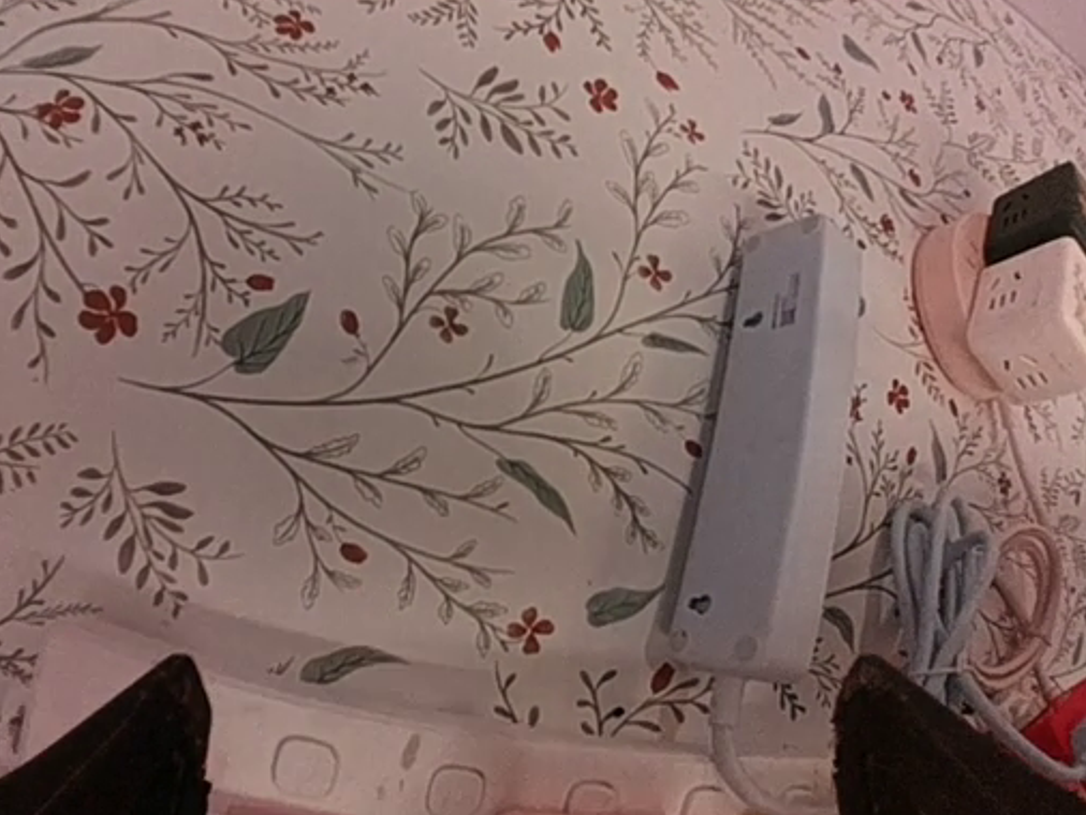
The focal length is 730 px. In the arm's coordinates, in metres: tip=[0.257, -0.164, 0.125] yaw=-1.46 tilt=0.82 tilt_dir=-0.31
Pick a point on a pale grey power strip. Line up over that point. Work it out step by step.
Pale grey power strip: at (769, 442)
Going straight down, the gripper lands at: (355, 626)
Gap right in the image ≈ 0.128 m
Gap up in the image ≈ 0.057 m
Image right, in the arm's axes = (cos(yaw), sin(yaw)) = (cos(-1.46), sin(-1.46)) = (0.111, -0.994)
Image up, in the arm's axes = (-sin(yaw), cos(yaw)) = (0.994, 0.111)
Move = gap right · image right + gap up · image up = 0.128 · (0.111, -0.994) + 0.057 · (0.994, 0.111) = (0.071, -0.121) m
Goal = tip + move = (0.257, -0.164) + (0.071, -0.121) = (0.328, -0.285) m
Length of the move = √(0.071² + (-0.121)²) = 0.140 m
Already lined up (within 0.02 m)? 0.140 ≥ 0.02, so no
